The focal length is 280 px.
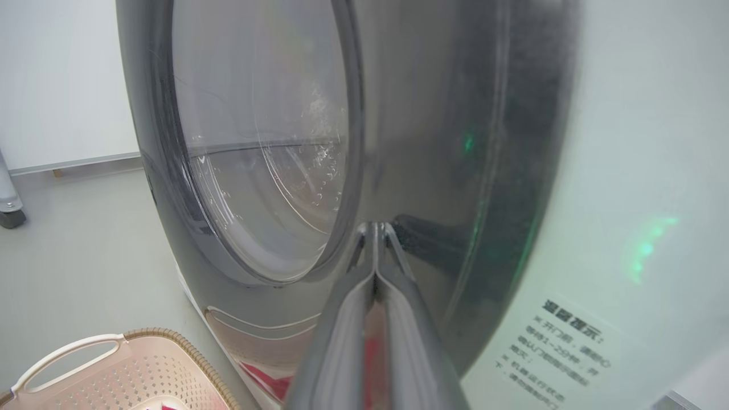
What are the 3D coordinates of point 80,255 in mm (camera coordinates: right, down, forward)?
(-621, 71, 592)

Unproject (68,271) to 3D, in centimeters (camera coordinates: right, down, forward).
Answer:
(-60.6, 9.8, 55.2)

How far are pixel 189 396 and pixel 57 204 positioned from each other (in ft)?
2.419

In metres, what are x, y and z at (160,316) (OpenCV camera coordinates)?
(-0.378, 0.172, 0.513)

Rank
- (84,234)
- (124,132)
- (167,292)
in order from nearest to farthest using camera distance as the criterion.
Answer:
(167,292)
(84,234)
(124,132)

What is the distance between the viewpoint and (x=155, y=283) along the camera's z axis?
57.3 cm

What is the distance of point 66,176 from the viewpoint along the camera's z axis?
2.699ft

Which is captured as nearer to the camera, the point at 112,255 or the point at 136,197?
the point at 112,255

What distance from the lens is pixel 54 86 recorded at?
0.643 m

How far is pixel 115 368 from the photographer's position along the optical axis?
32.6cm

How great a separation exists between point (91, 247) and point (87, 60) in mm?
468

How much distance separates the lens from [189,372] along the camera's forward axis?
361 millimetres

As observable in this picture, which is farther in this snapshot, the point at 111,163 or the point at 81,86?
the point at 111,163

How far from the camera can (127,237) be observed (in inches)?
26.31

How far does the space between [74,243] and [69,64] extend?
0.438m

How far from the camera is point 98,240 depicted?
2.098 feet

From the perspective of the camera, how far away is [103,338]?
1.027 ft

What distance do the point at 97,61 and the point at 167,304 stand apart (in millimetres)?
651

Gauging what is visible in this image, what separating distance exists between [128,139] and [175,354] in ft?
2.525

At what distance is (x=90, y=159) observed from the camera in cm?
77.5

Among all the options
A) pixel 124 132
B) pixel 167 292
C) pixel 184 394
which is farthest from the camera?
pixel 124 132

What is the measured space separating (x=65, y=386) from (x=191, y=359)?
4.99 inches

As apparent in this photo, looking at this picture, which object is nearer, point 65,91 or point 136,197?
point 65,91
